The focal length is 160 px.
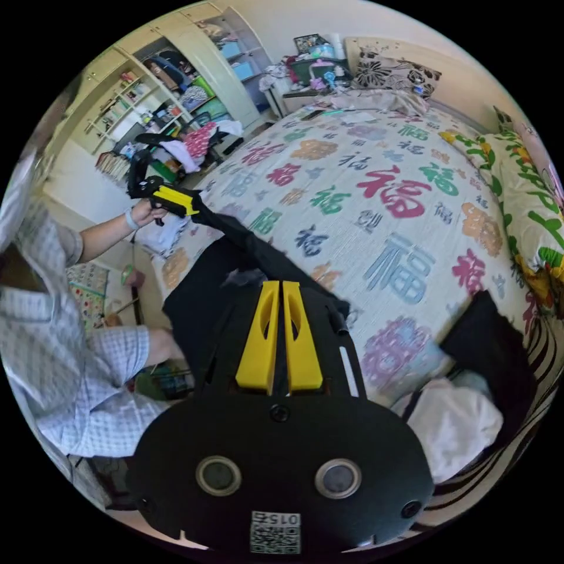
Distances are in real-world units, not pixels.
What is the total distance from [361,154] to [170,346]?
1.076 meters

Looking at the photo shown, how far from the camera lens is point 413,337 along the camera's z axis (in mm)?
263

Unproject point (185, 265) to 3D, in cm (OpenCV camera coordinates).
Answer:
(-38.0, -8.4, 57.5)

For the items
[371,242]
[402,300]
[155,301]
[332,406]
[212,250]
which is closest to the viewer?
[332,406]

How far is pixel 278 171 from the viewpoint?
54.3 centimetres

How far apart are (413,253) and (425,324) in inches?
6.26

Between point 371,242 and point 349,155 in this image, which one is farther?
point 349,155

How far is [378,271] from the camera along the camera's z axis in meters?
0.325

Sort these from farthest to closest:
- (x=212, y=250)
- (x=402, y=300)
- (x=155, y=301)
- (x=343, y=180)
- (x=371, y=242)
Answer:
(x=155, y=301)
(x=212, y=250)
(x=343, y=180)
(x=371, y=242)
(x=402, y=300)

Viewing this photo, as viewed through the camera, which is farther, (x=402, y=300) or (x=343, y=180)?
(x=343, y=180)

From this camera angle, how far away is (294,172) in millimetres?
511

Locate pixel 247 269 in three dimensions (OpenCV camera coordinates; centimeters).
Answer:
(-9.8, -4.8, 44.7)

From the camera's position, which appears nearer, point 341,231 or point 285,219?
point 341,231

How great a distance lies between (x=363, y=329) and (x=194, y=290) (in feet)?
1.691

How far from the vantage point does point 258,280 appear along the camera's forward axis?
16.32 inches

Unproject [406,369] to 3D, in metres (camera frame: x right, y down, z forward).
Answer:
(0.251, 0.167, 0.252)

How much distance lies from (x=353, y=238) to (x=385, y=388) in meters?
0.343

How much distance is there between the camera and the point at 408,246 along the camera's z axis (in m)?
0.310

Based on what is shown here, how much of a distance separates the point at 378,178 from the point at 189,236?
74.1 centimetres

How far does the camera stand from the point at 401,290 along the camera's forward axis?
296 mm

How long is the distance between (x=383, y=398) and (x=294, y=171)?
71.5 centimetres

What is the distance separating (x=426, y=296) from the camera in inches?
10.71

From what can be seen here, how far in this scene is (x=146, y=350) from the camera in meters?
0.470
